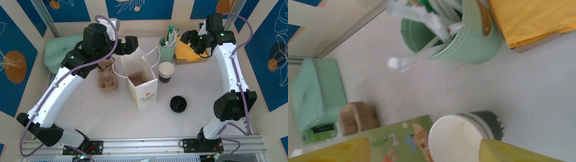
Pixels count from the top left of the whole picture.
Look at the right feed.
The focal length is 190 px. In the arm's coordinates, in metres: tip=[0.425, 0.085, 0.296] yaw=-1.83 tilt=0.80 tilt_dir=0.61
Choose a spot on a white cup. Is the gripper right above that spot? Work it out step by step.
White cup: pixel (454, 144)
Where the gripper would land: (526, 102)
Error right in the picture ~ -0.094 m
Error up in the picture ~ -0.071 m
Picture right, in the arm's axes = (cos(yaw), sin(yaw)) = (cos(-1.83), sin(-1.83)) = (-0.256, -0.967)
Picture up, in the arm's axes = (-sin(yaw), cos(yaw)) = (0.967, -0.256)
Move = error right * picture right + error up * picture up = -0.094 * (-0.256, -0.967) + (-0.071) * (0.967, -0.256) = (-0.045, 0.109) m
Target = tip + move = (0.425, 0.085) + (-0.045, 0.109) = (0.380, 0.194) m
Length of the move = sqrt((-0.045)**2 + 0.109**2) = 0.118 m
Lined up (within 0.02 m)? 0.118 >= 0.02, so no
